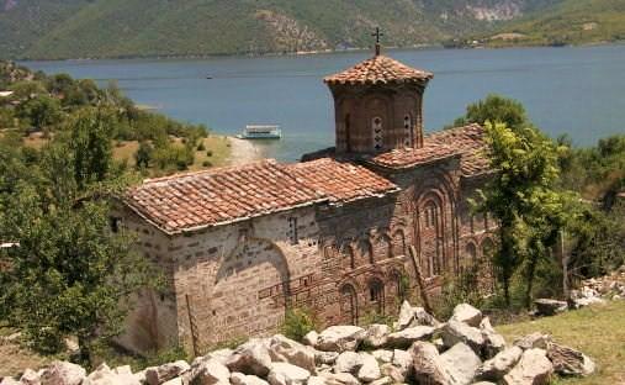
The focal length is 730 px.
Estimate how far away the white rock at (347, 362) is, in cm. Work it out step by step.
Opposite edges: (334, 361), (360, 361)
True size: about 33.7 cm
Apparent size = 360 - 334 = 26 px
Depth = focal length * true size / apparent size = 730 * 33.7 / 26 = 946.2 cm
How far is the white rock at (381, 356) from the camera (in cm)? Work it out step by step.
Opposite edges: (371, 352), (393, 355)
True size: about 29.5 cm
Apparent size = sqrt((393 - 371)^2 + (355 - 352)^2) = 22 px
Depth = focal length * true size / apparent size = 730 * 29.5 / 22 = 978.9 cm
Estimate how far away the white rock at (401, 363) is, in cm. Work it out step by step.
Opposite edges: (404, 350), (404, 376)
True size: about 33.6 cm
Apparent size = 376 - 350 = 26 px
Depth = focal length * true size / apparent size = 730 * 33.6 / 26 = 943.4 cm
